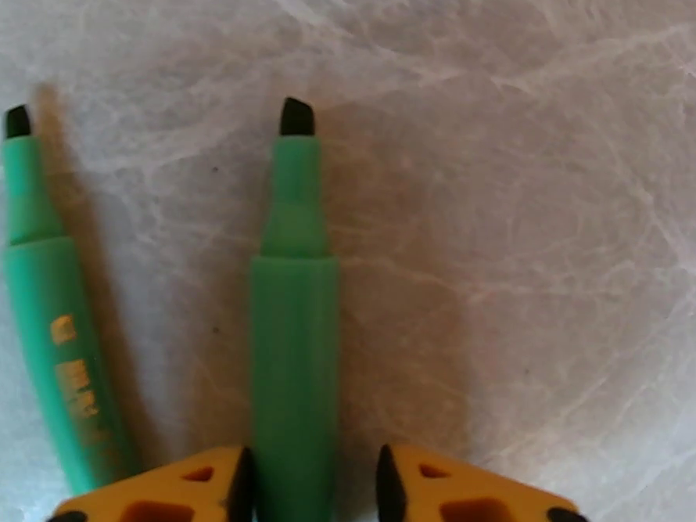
> What's the distance from the claw tips to the uncapped green pen located at <292, 308>? Tell me briefly.
Approximately 3.1 cm.
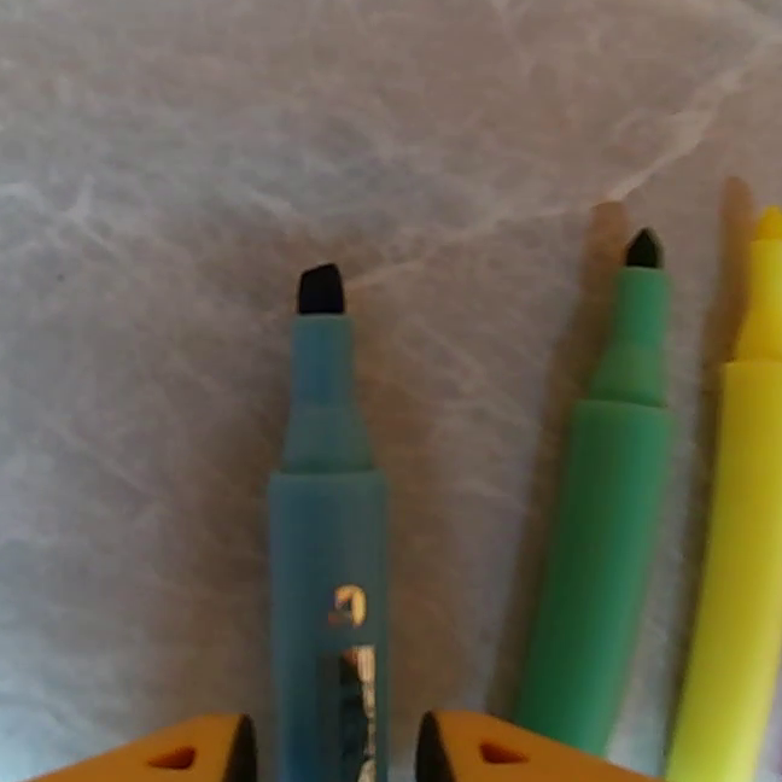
> What's the distance from the claw tips to the bared blue pen located at <327, 474>? Tell me briefly.
Approximately 3.1 cm.
